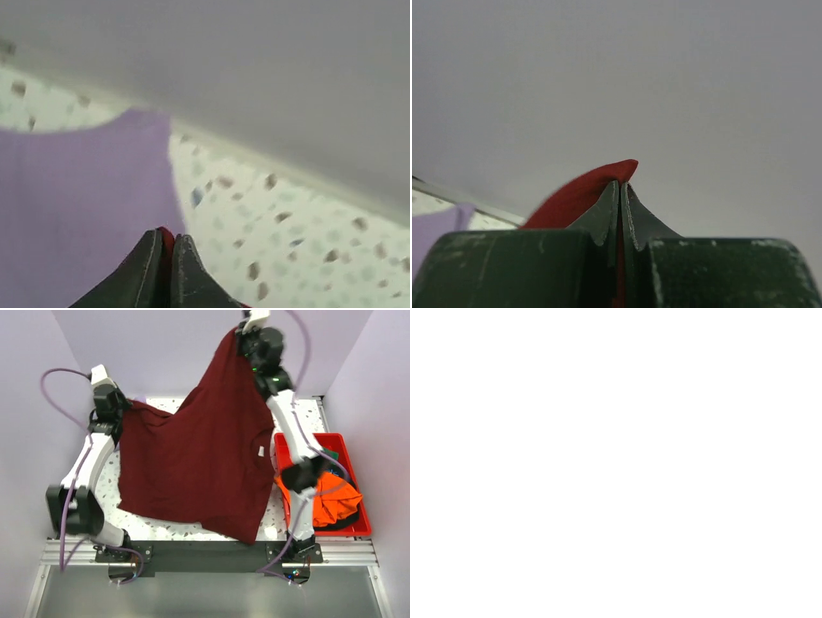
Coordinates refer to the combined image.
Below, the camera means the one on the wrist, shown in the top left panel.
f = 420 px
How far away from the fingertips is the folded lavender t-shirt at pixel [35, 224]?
~281 mm

